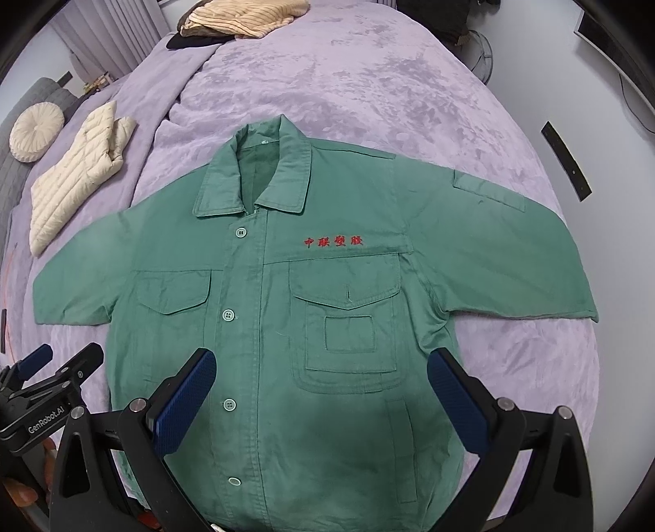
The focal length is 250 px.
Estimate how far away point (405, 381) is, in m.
0.26
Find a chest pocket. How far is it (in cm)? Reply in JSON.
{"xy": [344, 302], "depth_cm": 30.0}
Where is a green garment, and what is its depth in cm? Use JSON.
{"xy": [321, 264], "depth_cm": 31.0}
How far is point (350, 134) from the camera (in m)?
0.36
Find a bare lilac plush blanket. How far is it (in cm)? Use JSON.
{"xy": [355, 73], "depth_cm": 43.1}
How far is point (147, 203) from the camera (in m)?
0.36
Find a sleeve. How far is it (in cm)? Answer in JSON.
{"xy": [492, 252], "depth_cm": 27.5}
